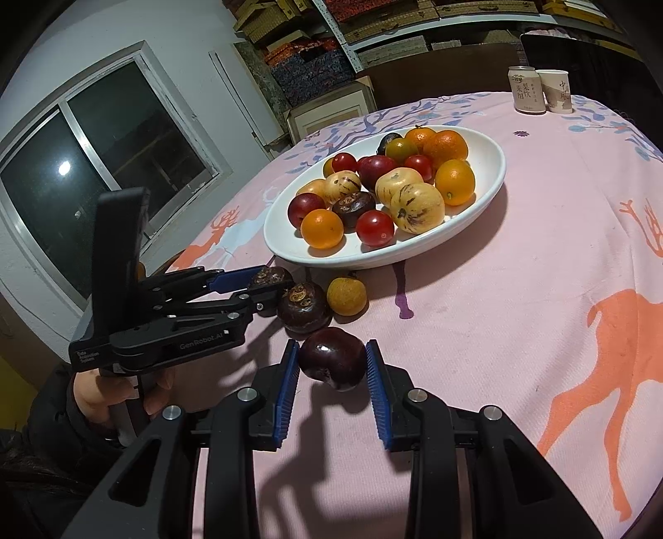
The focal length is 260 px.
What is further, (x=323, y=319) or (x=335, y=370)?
(x=323, y=319)

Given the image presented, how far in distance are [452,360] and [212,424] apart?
0.381 ft

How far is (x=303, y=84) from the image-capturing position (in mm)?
1327

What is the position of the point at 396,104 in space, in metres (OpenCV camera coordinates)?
(0.342, -0.964, 1.108)

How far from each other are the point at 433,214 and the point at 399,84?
1344mm

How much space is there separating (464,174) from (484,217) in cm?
3.9

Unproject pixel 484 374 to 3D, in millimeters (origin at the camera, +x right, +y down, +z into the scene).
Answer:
(76, 46, 107)

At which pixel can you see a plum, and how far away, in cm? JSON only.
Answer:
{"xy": [332, 357], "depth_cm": 11.0}

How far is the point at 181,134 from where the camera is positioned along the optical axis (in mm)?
1128

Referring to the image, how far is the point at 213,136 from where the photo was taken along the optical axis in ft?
3.938

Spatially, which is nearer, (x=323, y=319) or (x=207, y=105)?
(x=323, y=319)

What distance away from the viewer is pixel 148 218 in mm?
1088

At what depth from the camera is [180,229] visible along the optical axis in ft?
3.864

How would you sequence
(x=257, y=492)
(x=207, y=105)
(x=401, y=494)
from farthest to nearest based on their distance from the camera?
1. (x=207, y=105)
2. (x=257, y=492)
3. (x=401, y=494)

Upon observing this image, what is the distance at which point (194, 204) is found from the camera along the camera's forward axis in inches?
48.15

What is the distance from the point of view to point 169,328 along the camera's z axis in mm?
118

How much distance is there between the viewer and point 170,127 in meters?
1.063

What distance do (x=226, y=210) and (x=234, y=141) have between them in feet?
3.803
